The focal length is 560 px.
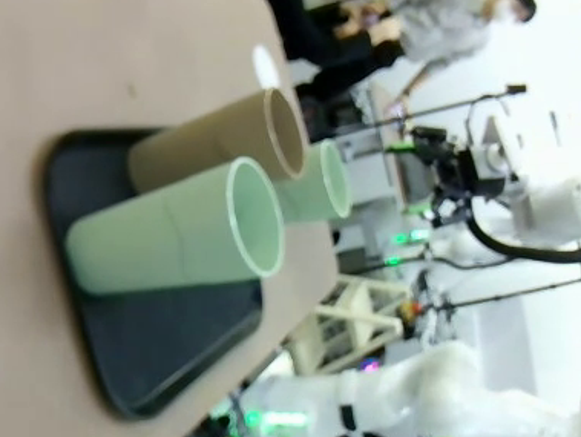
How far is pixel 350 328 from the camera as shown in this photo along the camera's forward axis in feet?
6.72

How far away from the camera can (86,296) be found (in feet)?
1.44

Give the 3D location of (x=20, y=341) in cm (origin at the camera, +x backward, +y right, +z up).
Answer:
(-36.2, -19.3, -8.7)

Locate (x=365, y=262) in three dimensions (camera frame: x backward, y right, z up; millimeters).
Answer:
(-2401, 326, -189)

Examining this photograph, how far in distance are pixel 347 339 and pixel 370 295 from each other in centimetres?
20.5

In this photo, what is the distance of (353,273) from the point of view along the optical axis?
2.36 meters

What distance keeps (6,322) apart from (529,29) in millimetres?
3333

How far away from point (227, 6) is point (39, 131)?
21.36 inches

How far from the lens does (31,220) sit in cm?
39.9

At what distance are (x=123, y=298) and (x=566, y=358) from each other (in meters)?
2.95

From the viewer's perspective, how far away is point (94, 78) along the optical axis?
508mm

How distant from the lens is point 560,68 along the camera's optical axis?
302.6 cm

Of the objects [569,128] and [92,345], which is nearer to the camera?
[92,345]

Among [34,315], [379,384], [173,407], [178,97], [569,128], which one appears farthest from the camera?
[569,128]

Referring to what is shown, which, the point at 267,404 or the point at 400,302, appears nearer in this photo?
the point at 267,404

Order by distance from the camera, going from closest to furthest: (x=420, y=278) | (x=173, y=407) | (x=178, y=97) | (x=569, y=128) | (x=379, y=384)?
(x=173, y=407), (x=178, y=97), (x=379, y=384), (x=420, y=278), (x=569, y=128)

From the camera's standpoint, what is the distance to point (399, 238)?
7.925 ft

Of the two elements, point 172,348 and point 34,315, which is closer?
point 34,315

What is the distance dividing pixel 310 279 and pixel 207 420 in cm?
29.5

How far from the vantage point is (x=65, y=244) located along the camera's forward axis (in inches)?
16.73

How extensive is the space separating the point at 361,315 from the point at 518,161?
134.6 cm

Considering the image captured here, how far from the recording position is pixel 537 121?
3.12 meters

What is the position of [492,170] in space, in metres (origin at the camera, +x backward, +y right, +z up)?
(-0.755, 0.286, 0.069)
